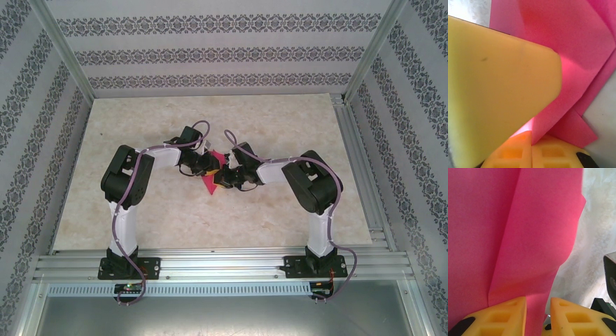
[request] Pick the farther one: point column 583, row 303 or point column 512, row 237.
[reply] Point column 583, row 303.
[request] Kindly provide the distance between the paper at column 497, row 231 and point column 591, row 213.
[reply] 0.089 m.
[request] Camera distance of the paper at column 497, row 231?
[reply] 0.064 m.
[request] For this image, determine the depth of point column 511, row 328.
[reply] 0.055 m.
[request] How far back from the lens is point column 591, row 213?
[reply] 0.117 m.
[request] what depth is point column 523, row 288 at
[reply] 0.086 m.
